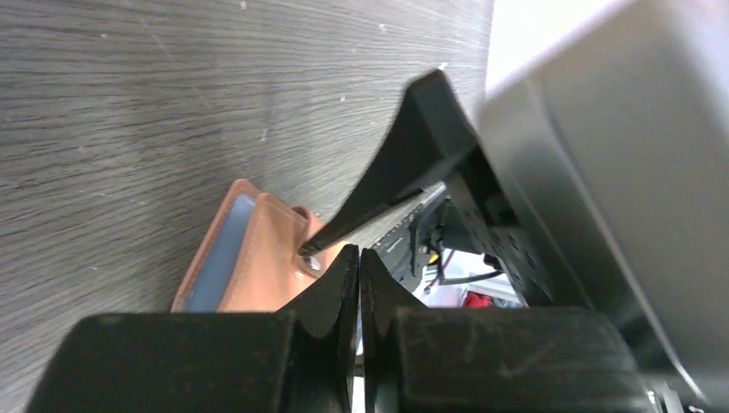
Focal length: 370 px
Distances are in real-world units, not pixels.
<question>Now find how far point <374, 141> is from point <198, 124>.</question>
<answer>~6.6 inches</answer>
<question>distance camera point <258, 51></question>
<answer>~6.8 inches</answer>
<question>What's farther from the viewpoint: point <198, 124> or point <316, 82>?</question>
<answer>point <316, 82></answer>
<question>Give me the depth of point <83, 107>.</question>
<answer>~4.4 inches</answer>
<question>Guess how far point <150, 97> is from the lens.</question>
<answer>~5.1 inches</answer>
<question>camera to point <374, 141> distance pls</question>
<answer>~11.8 inches</answer>
